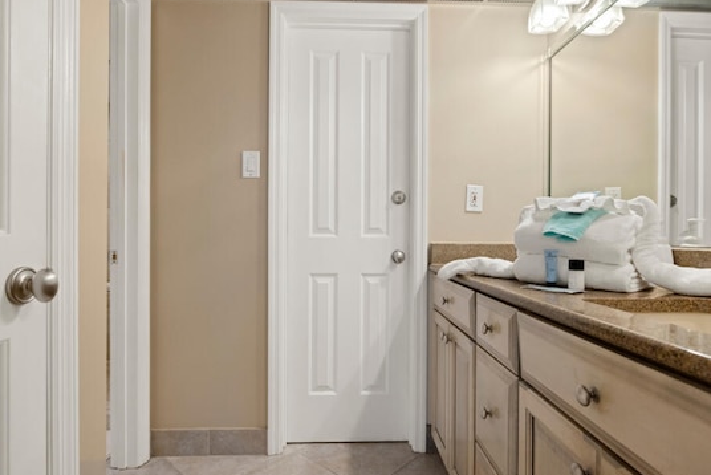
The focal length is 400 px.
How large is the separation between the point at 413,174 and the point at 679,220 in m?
1.03

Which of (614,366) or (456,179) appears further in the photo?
(456,179)

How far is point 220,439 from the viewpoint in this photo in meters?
1.88

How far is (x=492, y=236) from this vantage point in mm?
1951

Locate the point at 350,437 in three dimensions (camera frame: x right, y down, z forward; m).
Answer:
(-0.02, 0.97, 1.96)

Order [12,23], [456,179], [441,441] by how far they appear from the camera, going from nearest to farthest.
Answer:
[12,23] → [441,441] → [456,179]

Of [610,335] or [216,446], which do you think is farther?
[216,446]

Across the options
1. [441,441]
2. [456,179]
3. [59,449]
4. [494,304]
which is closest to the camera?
[59,449]

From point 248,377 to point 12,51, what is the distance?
5.04 feet

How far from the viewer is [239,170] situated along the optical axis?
1903 mm

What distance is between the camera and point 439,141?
195 centimetres

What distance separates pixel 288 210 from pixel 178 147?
582 millimetres

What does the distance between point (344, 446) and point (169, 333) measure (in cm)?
98

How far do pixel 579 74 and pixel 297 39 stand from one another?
1288mm

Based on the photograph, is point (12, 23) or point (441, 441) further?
point (441, 441)

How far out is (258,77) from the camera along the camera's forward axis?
6.24 feet

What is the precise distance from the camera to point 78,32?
95 cm

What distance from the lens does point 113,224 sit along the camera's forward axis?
1774 millimetres

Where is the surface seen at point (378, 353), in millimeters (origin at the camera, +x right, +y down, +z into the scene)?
(114, 563, 1959)

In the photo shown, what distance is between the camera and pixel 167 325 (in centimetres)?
190

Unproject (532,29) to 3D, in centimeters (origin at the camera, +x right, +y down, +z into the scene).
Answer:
(84, -98, 189)

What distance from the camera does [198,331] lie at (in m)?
1.90

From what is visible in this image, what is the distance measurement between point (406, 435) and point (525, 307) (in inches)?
52.0
